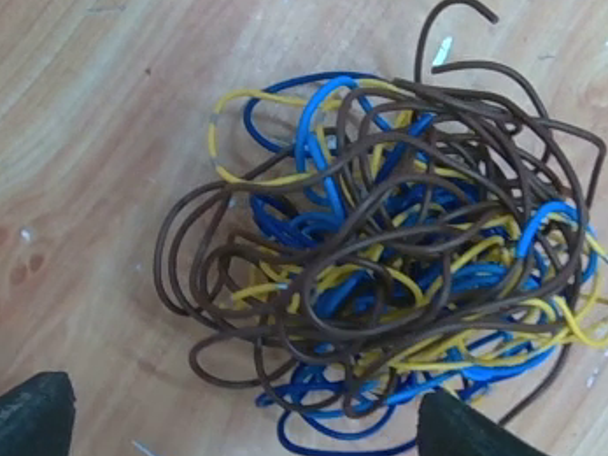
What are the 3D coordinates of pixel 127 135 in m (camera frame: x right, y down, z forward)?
(-0.044, -0.023, 0.189)

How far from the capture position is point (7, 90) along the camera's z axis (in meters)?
0.181

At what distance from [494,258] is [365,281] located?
0.092ft

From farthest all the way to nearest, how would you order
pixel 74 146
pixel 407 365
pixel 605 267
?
pixel 605 267 > pixel 74 146 > pixel 407 365

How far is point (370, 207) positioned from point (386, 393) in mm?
44

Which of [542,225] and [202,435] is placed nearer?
[542,225]

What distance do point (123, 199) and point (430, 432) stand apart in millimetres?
96

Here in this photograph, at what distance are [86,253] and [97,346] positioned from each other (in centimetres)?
2.4

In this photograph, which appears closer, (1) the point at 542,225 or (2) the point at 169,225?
(1) the point at 542,225

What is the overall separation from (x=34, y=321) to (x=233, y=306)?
50mm

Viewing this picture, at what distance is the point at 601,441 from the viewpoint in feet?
0.749

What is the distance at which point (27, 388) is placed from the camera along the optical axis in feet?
0.425

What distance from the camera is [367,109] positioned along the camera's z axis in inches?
6.99

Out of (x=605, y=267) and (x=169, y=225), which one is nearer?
(x=169, y=225)

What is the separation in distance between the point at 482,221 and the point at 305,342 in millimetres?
44

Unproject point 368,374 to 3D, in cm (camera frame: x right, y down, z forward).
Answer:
(1.3, 3.1, 15.9)

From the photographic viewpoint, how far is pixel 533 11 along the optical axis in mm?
218

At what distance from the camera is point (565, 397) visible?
0.224 meters

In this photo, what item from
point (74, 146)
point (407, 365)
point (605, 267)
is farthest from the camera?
point (605, 267)

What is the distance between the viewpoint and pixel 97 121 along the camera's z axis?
187mm

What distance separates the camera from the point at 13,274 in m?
0.182

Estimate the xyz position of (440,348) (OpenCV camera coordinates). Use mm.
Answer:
(29, 26, 162)

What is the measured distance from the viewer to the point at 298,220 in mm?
170
